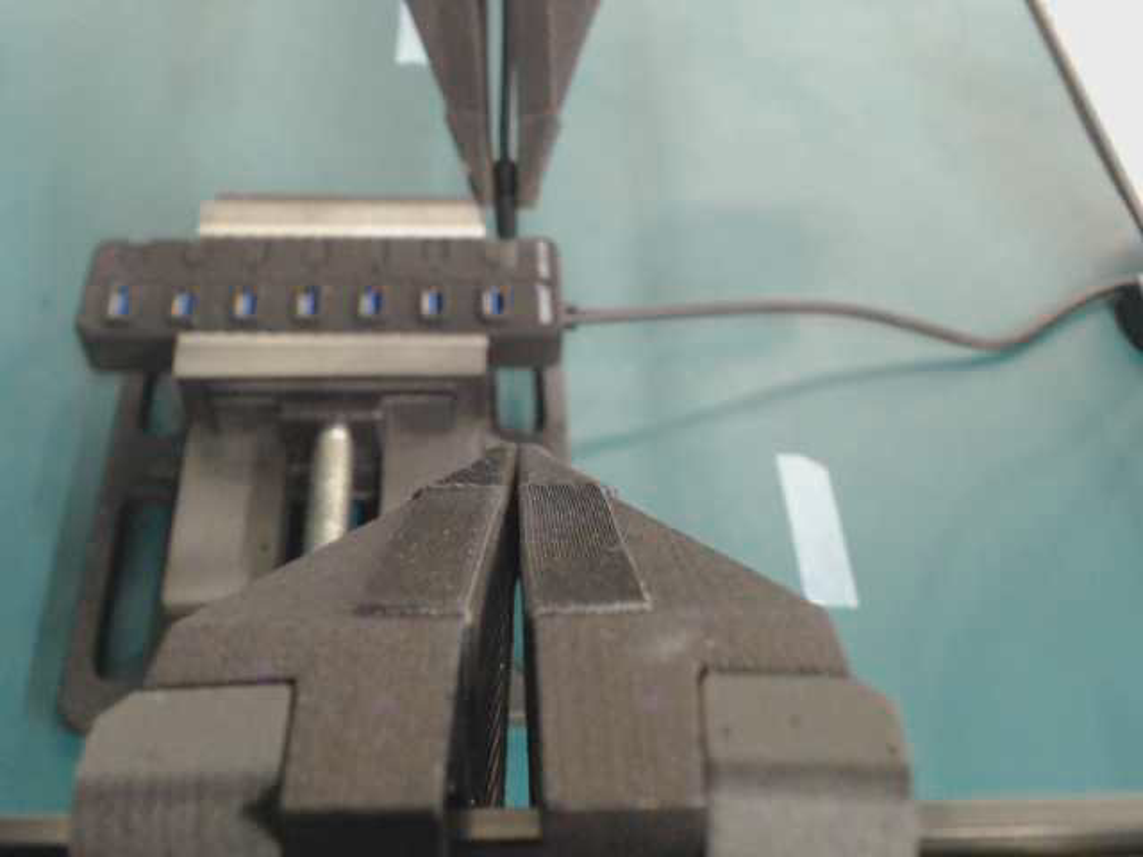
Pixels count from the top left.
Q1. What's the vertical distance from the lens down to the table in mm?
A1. ~342 mm

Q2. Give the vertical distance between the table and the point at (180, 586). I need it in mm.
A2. ~25 mm

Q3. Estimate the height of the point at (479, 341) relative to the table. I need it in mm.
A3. ~53 mm

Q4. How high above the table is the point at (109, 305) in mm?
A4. ~54 mm

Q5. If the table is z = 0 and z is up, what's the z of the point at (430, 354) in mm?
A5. ~53 mm

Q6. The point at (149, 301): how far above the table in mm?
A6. ~52 mm

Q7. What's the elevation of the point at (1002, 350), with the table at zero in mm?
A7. ~0 mm

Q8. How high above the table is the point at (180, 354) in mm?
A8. ~53 mm

